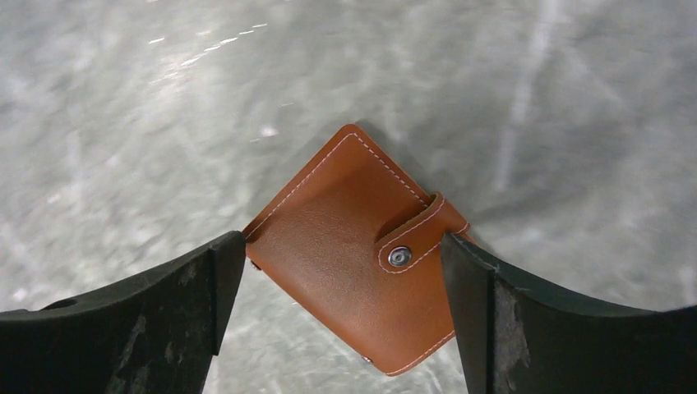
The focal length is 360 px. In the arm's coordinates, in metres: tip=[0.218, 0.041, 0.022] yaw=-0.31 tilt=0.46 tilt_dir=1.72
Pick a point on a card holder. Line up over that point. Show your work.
Card holder: pixel (344, 222)
Spot straight below the gripper: (343, 235)
Error right in the picture ≈ 0.001 m
Error up in the picture ≈ 0.006 m
Picture right, in the arm's axes = (cos(yaw), sin(yaw)) = (cos(-0.31), sin(-0.31)) = (0.952, -0.305)
Picture up, in the arm's axes = (-sin(yaw), cos(yaw)) = (0.305, 0.952)
Move = error right × picture right + error up × picture up = 0.001 × (0.952, -0.305) + 0.006 × (0.305, 0.952) = (0.003, 0.005) m
Goal = tip + move = (0.218, 0.041) + (0.003, 0.005) = (0.221, 0.046) m
Length of the move = √(0.003² + 0.005²) = 0.006 m
Lined up before the move (within 0.02 m)? 0.006 < 0.02, so yes
